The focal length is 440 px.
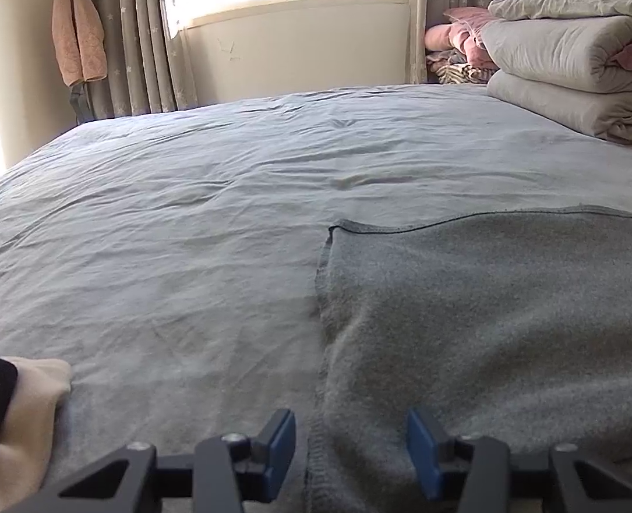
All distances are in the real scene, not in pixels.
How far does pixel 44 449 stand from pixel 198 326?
117 mm

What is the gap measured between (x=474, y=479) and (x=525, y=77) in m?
1.067

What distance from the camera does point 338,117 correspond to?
873 millimetres

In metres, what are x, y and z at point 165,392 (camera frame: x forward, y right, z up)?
(0.202, -0.077, -0.066)

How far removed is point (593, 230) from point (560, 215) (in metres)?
0.031

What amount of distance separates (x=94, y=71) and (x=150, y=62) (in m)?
0.331

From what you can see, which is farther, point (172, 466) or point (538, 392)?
point (538, 392)

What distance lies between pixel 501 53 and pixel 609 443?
3.624ft

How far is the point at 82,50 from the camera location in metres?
1.983

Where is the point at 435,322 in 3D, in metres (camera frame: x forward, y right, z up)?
(0.212, 0.060, -0.033)

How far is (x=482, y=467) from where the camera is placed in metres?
0.078

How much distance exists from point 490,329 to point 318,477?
0.386 ft

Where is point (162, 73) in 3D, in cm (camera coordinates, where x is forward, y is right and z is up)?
(225.3, -89.0, 107.6)

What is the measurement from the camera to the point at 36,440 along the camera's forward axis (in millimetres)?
160

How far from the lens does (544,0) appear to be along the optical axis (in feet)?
2.666

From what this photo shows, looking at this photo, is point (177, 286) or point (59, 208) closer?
point (177, 286)

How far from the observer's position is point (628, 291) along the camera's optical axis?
21.7 cm

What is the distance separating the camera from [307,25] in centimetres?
227.2

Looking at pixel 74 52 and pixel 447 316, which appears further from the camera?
pixel 74 52

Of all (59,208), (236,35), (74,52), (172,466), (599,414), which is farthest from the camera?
(236,35)

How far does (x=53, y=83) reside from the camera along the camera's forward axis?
2100mm

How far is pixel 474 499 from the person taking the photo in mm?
66

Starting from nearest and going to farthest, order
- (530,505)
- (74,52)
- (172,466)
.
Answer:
(172,466) → (530,505) → (74,52)
